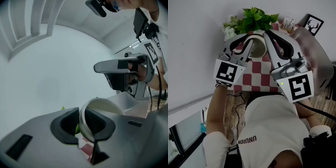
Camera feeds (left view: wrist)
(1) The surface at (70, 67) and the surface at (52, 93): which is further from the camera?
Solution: the surface at (70, 67)
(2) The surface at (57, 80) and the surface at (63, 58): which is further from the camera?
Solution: the surface at (63, 58)
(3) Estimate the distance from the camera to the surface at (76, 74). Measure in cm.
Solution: about 55.9 cm
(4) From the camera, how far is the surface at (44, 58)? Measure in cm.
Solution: about 39.1 cm
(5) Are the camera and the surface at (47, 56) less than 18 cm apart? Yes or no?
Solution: no
